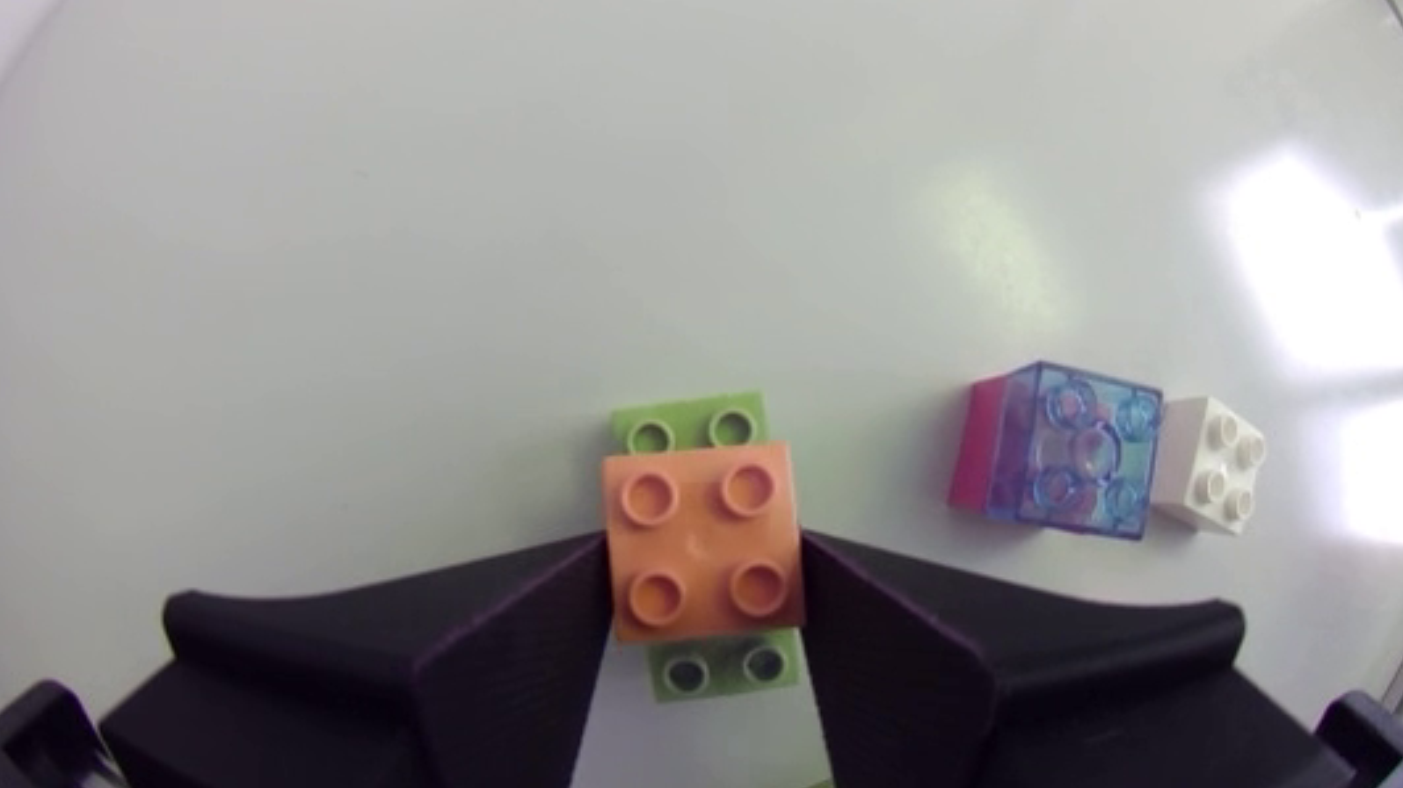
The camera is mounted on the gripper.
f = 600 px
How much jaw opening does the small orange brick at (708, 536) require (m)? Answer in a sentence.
The real-world width of the small orange brick at (708, 536) is close to 0.032 m.
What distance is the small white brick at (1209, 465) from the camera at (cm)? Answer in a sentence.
Relative to the camera, the small white brick at (1209, 465) sits at a depth of 11.6 cm.
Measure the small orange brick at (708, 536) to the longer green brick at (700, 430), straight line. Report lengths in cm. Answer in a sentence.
As the crow flies, the small orange brick at (708, 536) to the longer green brick at (700, 430) is 2.5 cm.
